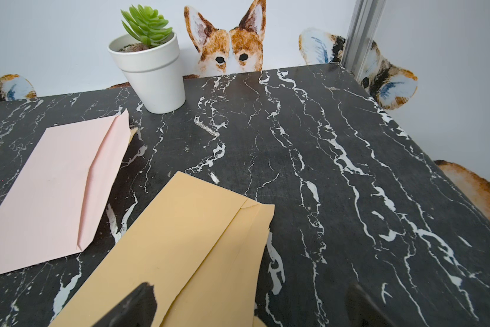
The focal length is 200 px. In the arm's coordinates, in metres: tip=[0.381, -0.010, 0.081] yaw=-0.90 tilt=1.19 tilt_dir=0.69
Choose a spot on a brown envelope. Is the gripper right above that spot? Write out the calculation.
Brown envelope: pixel (191, 246)
Where the gripper would land: (256, 318)
Error right in the image ≈ -0.059 m
Error up in the image ≈ 0.052 m
Image right, in the arm's axes = (cos(yaw), sin(yaw)) = (cos(-0.90), sin(-0.90)) = (0.622, -0.783)
Image up, in the arm's axes = (-sin(yaw), cos(yaw)) = (0.783, 0.622)
Move = error right * image right + error up * image up = -0.059 * (0.622, -0.783) + 0.052 * (0.783, 0.622) = (0.004, 0.079) m
Goal = tip + move = (0.381, -0.010) + (0.004, 0.079) = (0.385, 0.069) m
Distance to move = sqrt(0.004^2 + 0.079^2) = 0.079 m
Lined up (within 0.02 m)? 0.079 >= 0.02, so no
